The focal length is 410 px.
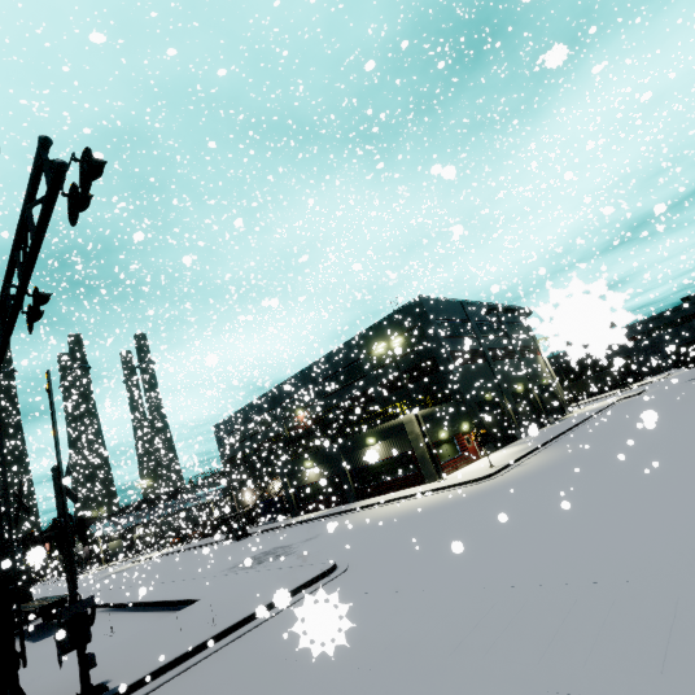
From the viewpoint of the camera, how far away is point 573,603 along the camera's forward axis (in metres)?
6.86

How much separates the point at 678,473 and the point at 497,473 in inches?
469

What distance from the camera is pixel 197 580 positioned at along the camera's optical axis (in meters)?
20.4

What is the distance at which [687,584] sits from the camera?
6376 mm

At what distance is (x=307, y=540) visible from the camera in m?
23.4

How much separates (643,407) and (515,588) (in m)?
31.8

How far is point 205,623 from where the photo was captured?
39.1 ft

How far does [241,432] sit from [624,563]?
55337mm

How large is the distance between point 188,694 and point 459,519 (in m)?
10.6

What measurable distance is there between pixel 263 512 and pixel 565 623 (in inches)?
1550

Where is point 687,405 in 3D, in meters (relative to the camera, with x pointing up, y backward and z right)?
(-3.58, -26.18, 20.43)

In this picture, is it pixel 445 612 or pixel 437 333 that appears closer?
pixel 445 612

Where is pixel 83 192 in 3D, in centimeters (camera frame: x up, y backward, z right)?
(239, -625, -411)

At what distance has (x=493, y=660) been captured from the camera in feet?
19.6

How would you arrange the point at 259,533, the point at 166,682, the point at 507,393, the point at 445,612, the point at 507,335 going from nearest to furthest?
the point at 445,612 → the point at 166,682 → the point at 259,533 → the point at 507,393 → the point at 507,335

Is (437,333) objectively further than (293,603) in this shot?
Yes

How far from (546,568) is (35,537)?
433 inches

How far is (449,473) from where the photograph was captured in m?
30.0

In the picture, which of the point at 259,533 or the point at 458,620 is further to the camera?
the point at 259,533

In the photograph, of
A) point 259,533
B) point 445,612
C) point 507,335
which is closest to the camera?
point 445,612

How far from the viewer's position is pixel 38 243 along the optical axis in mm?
6698

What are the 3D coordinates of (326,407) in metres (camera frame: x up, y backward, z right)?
(-6.97, -46.68, -2.54)

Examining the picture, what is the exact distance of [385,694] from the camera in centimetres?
597
